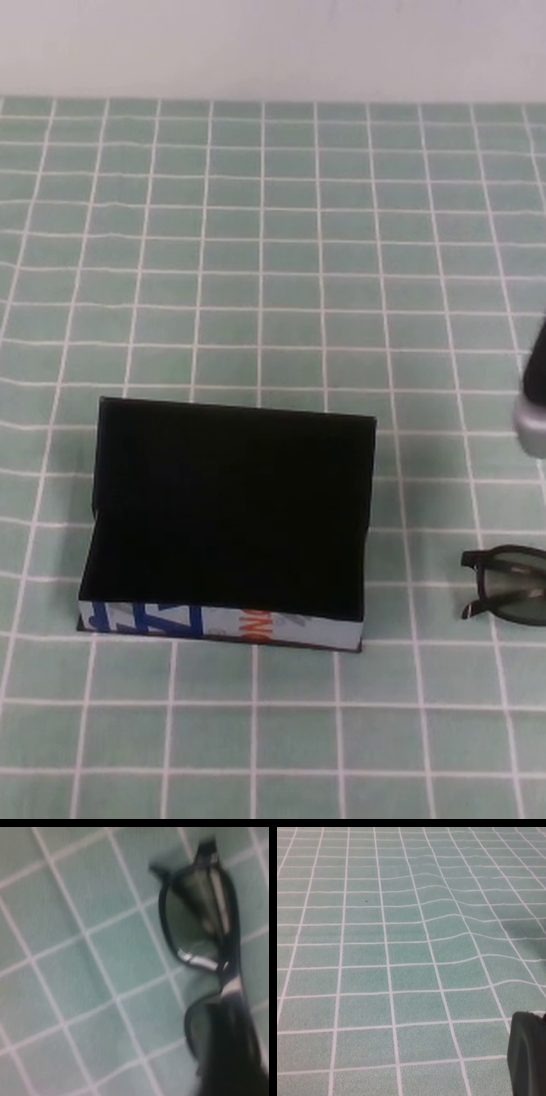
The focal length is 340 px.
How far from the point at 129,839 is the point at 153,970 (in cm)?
8.5

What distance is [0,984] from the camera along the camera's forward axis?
0.226 meters

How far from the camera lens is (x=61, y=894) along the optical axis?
218 millimetres

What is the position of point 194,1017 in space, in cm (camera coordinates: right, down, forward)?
(4.0, 3.8, 23.1)

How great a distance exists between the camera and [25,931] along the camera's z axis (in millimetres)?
221

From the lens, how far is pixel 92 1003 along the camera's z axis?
0.232 m

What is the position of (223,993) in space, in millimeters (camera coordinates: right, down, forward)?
(59, 21, 227)

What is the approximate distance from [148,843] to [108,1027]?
0.124 meters

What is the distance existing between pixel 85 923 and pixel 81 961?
0.026m

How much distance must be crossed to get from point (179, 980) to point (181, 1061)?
60 millimetres

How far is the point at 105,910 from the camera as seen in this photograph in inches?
8.70

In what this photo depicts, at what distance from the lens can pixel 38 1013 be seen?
0.758 feet

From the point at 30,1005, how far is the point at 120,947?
73mm

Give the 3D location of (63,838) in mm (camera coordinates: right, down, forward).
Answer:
(-44, -76, 212)

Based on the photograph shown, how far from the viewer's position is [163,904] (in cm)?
22.1

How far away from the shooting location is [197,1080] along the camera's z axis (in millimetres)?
248

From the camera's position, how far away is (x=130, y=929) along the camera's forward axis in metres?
0.224

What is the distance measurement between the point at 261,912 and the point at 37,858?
0.486ft
